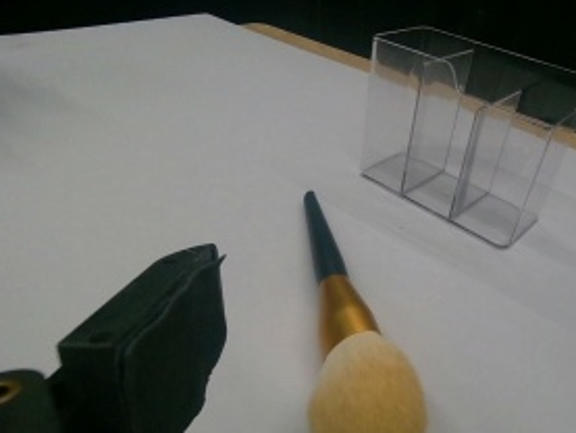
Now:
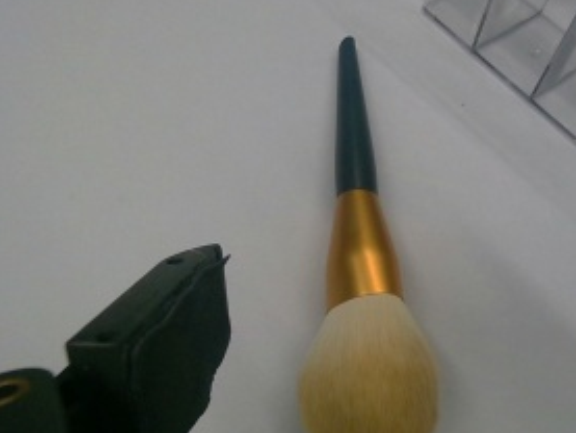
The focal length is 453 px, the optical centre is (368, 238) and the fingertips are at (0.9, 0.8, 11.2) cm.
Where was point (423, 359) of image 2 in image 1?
[407, 364]
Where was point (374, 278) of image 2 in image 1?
[359, 324]
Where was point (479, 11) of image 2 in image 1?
[400, 172]
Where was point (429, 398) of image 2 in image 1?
[419, 393]
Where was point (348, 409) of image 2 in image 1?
[355, 402]
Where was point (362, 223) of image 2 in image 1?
[343, 293]
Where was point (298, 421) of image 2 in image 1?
out of view
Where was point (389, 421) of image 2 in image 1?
[391, 405]
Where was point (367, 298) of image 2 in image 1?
[356, 334]
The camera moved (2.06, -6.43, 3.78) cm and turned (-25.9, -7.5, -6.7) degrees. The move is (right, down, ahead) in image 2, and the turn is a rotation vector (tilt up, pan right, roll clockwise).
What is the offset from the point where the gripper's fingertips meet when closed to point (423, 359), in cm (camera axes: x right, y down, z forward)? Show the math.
Same point in image 1: (407, 364)
Lens distortion: small
Without the rotation = (407, 364) rotated by (25.9, 7.5, 6.7) degrees = (464, 163)
Parallax in y = 163 - 359 = -196 px
Pixels from centre = 163 - 238 = -75 px
Depth = (focal length * move down - pixels from centre * move ahead) / parallax = (453 * (-6.43) - (-75) * 3.78) / (-196) = (-2912.79 - (-283.5)) / (-196) = -2629.29 / (-196) = 13.4 cm
Right of the camera = (x - centre x) * depth / focal length = (423 - 368) * 13.4 / 453 = 1.6 cm
Down from the camera = (y - centre y) * depth / focal length = (359 - 238) * 13.4 / 453 = 3.6 cm
From the fingertips = (right, down, depth) - fingertips = (1.6, 3.6, 13.4) - (0.9, 0.8, 11.2) = (0.7, 2.8, 2.2) cm
Would the fingertips close on that exact spot? no
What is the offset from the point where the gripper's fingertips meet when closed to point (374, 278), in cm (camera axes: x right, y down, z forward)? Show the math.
Same point in image 1: (359, 324)
Lens distortion: small
Without the rotation = (359, 324) rotated by (25.9, 7.5, 6.7) degrees = (422, 117)
Parallax in y = 117 - 278 = -161 px
Pixels from centre = 117 - 238 = -121 px
Depth = (focal length * move down - pixels from centre * move ahead) / parallax = (453 * (-6.43) - (-121) * 3.78) / (-161) = (-2912.79 - (-457.38)) / (-161) = -2455.41 / (-161) = 15.3 cm
Right of the camera = (x - centre x) * depth / focal length = (374 - 368) * 15.3 / 453 = 0.2 cm
Down from the camera = (y - centre y) * depth / focal length = (278 - 238) * 15.3 / 453 = 1.4 cm
From the fingertips = (right, down, depth) - fingertips = (0.2, 1.4, 15.3) - (0.9, 0.8, 11.2) = (-0.7, 0.6, 4.1) cm
Would the fingertips close on that exact spot? no
